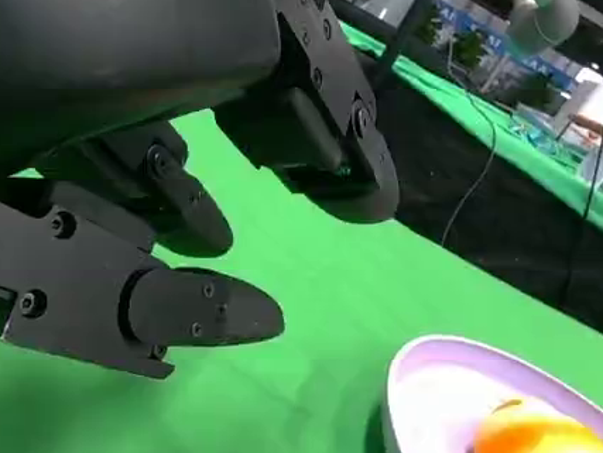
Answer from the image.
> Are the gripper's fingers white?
No, the gripper's fingers are black.
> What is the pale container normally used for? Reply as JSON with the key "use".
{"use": "holding things"}
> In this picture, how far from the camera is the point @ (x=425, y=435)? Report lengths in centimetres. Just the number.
24.8
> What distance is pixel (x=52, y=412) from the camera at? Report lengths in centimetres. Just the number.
17.0
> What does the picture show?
Black robotic fingers reach over a bright green surface, with a pale container holding something orange at the lower right.
